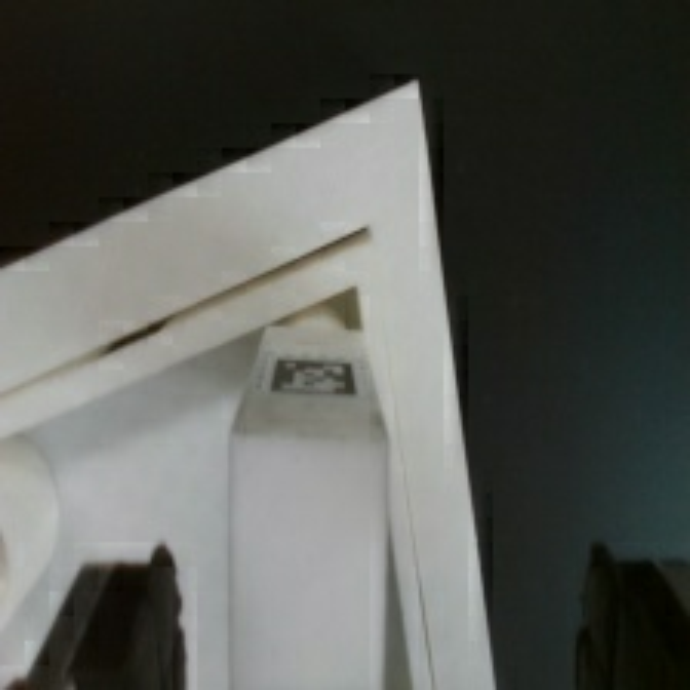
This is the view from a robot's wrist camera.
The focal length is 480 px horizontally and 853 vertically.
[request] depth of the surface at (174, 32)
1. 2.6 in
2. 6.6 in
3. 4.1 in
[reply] 2.
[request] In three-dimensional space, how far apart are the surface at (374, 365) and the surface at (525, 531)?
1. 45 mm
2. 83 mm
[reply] 2.
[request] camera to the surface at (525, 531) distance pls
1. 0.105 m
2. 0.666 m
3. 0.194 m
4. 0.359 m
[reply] 3.
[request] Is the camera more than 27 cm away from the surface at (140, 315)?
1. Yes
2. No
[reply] 2.
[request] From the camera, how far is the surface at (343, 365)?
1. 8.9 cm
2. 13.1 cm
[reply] 2.
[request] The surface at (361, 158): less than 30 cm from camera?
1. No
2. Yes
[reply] 2.
